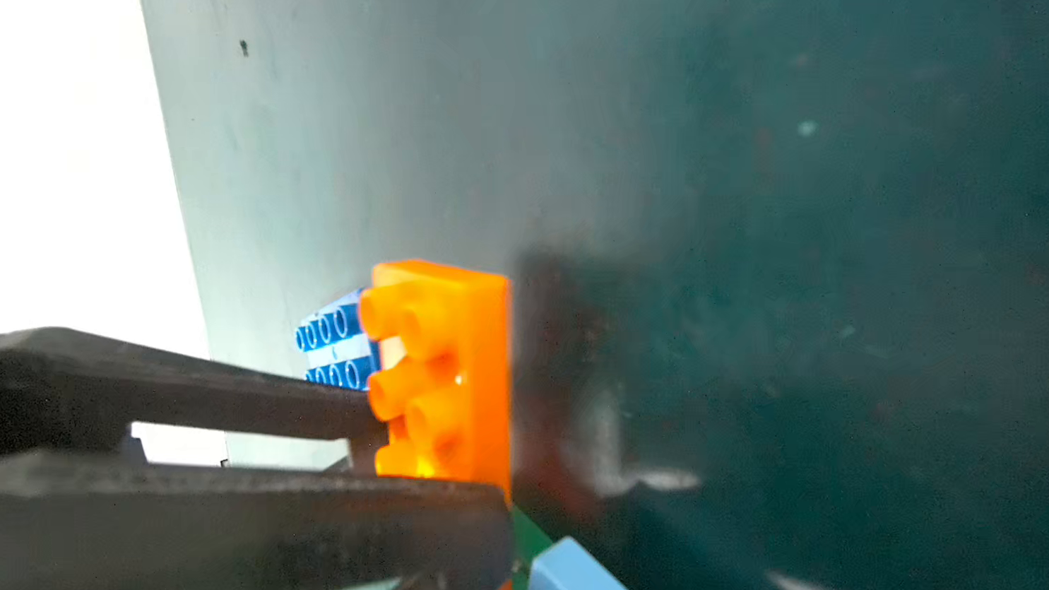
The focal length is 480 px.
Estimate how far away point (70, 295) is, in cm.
49.4
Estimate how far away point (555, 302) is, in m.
0.10
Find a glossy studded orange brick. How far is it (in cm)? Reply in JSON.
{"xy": [441, 395], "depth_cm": 9.0}
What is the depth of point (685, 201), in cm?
7.3
